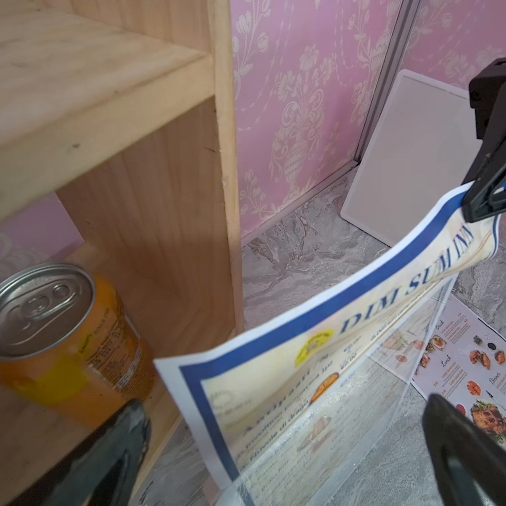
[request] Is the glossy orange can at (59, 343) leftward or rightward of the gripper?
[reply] left
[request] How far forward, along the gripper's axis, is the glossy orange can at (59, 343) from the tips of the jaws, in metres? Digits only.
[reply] 0.040
